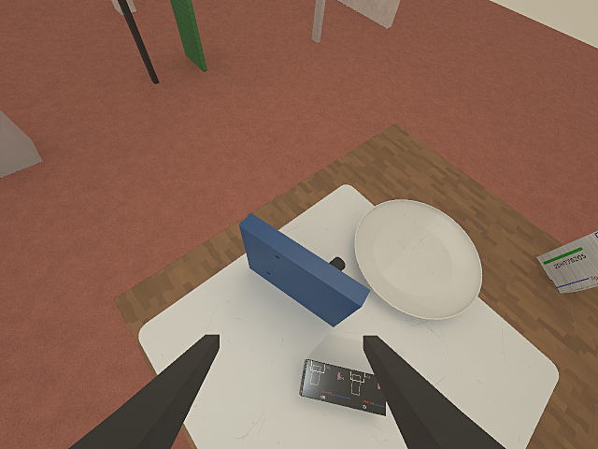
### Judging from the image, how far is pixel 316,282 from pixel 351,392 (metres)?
0.159

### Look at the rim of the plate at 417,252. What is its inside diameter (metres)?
0.217

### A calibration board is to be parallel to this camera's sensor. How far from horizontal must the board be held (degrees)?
30

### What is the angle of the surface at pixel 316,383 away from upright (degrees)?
90

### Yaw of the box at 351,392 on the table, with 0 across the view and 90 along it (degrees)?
12

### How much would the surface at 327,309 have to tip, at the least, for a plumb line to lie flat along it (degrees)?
0

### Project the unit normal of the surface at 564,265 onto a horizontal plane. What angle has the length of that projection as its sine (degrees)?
90

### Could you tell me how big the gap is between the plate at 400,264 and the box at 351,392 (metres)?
0.096

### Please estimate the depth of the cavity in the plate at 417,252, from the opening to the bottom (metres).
0.019

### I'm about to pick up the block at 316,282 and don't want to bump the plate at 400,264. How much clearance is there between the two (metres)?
0.062

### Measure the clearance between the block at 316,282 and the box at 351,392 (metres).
0.051

